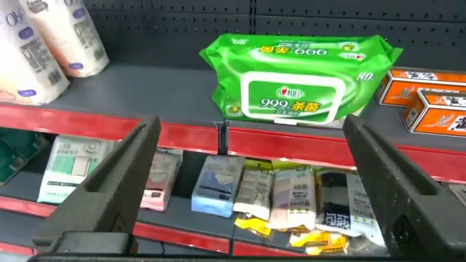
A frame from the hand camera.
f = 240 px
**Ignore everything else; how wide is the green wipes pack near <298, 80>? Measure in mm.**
100 millimeters.

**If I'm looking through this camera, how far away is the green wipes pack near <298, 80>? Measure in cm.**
23.9 centimeters.

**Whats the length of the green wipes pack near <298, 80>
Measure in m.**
0.166 meters.

